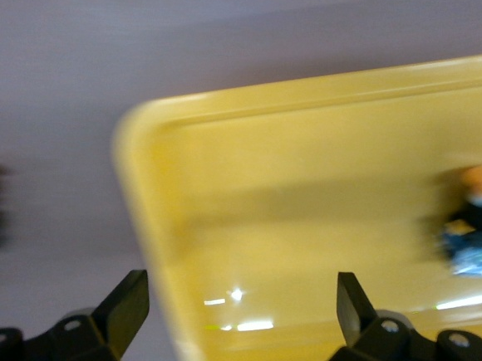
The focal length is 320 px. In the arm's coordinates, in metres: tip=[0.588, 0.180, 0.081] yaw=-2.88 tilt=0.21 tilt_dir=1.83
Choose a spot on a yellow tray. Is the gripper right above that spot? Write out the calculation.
Yellow tray: at (264, 190)
Spot straight below the gripper: (252, 204)
Gap right in the picture ≈ 0.009 m
Gap up in the picture ≈ 0.011 m
Picture right, in the arm's axes = (cos(yaw), sin(yaw)) = (cos(-2.88), sin(-2.88)) = (-0.966, -0.259)
Picture up, in the arm's axes = (-sin(yaw), cos(yaw)) = (0.259, -0.966)
Move = gap right * picture right + gap up * picture up = 0.009 * (-0.966, -0.259) + 0.011 * (0.259, -0.966) = (-0.006, -0.013) m
Target = tip + move = (0.588, 0.180) + (-0.006, -0.013) = (0.582, 0.167) m
Length of the move = sqrt((-0.006)^2 + (-0.013)^2) = 0.014 m
Lined up (within 0.02 m)? 0.014 < 0.02, so yes
